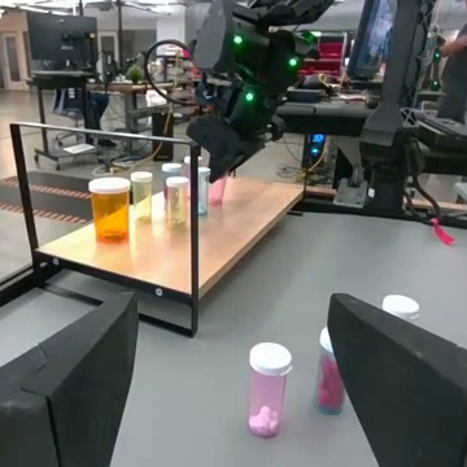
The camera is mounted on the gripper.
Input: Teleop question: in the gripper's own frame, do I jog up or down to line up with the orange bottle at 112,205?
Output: Down.
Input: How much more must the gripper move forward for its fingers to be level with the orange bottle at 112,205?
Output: Roughly 365 millimeters.
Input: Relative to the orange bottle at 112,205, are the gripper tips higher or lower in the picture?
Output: Lower.
